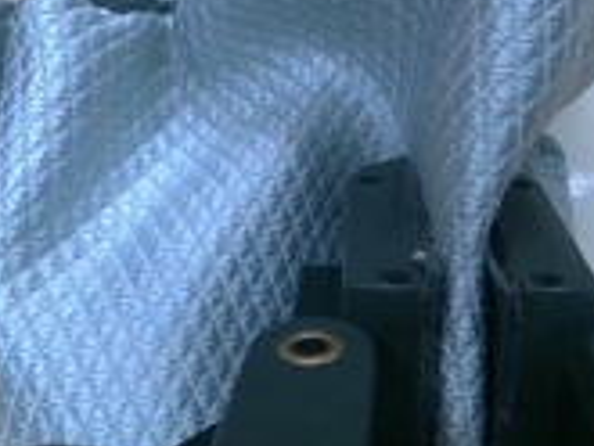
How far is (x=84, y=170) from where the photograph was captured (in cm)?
10.0

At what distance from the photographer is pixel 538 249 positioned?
80 millimetres

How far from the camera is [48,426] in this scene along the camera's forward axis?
0.287 feet

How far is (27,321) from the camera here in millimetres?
92

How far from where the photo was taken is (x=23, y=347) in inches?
3.57

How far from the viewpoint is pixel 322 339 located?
0.241ft

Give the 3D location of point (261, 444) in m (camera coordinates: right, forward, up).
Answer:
(-0.003, 0.061, -0.017)

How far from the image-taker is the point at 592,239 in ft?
0.40

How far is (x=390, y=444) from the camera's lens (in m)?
0.08
